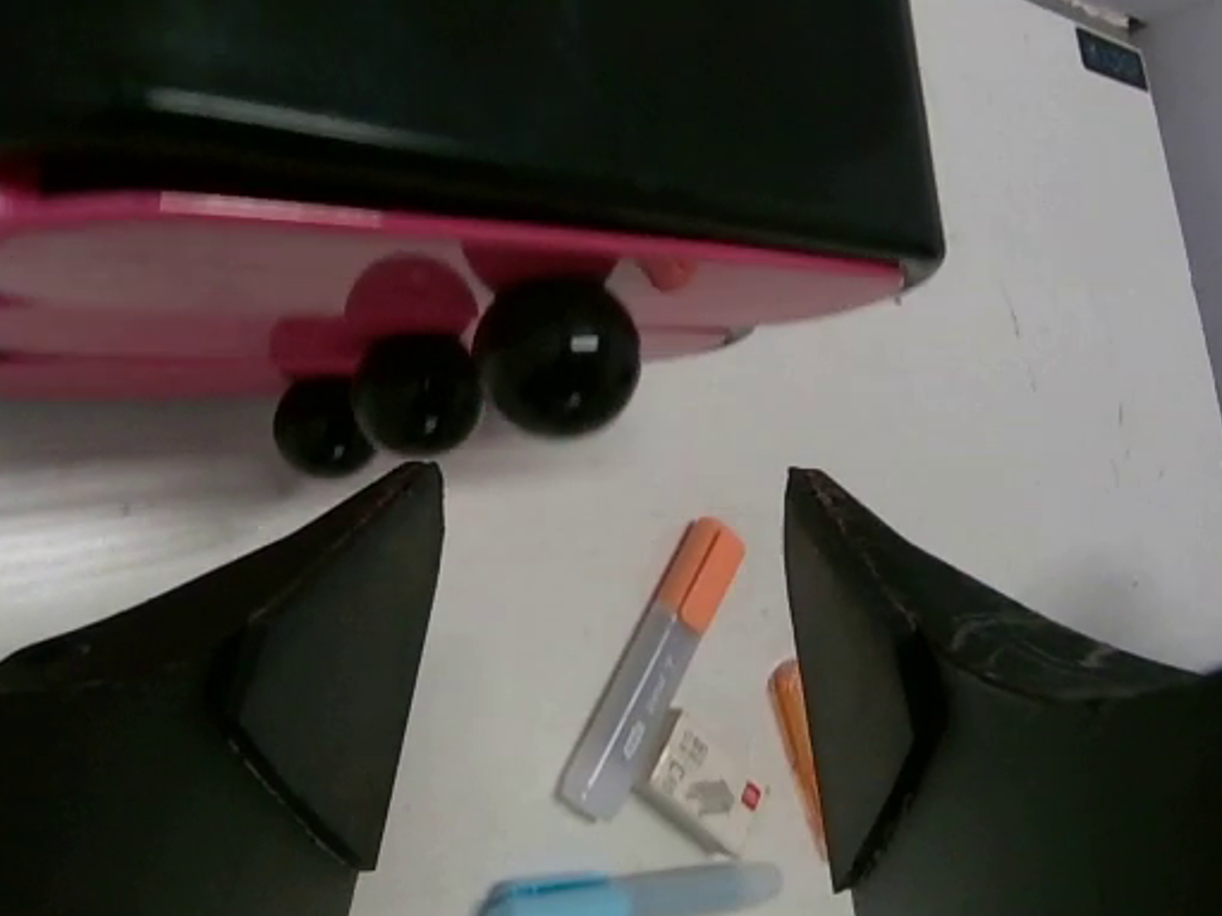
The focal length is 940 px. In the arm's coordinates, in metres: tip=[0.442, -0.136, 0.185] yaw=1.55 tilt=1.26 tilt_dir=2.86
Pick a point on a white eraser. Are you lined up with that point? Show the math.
White eraser: at (699, 790)
Going straight down, the gripper lands at: (266, 563)
Offset right in the image ≈ 0.157 m
Offset up in the image ≈ -0.073 m
Image right, in the arm's axes = (cos(yaw), sin(yaw)) = (cos(1.55), sin(1.55)) = (0.021, 1.000)
Image up, in the arm's axes = (-sin(yaw), cos(yaw)) = (-1.000, 0.021)
Move = offset right · image right + offset up · image up = 0.157 · (0.021, 1.000) + (-0.073) · (-1.000, 0.021) = (0.076, 0.155) m
New position = tip + move = (0.442, -0.136) + (0.076, 0.155) = (0.518, 0.019) m
Length of the move = √(0.076² + 0.155²) = 0.173 m
Lined up (within 0.02 m)? 0.173 ≥ 0.02, so no
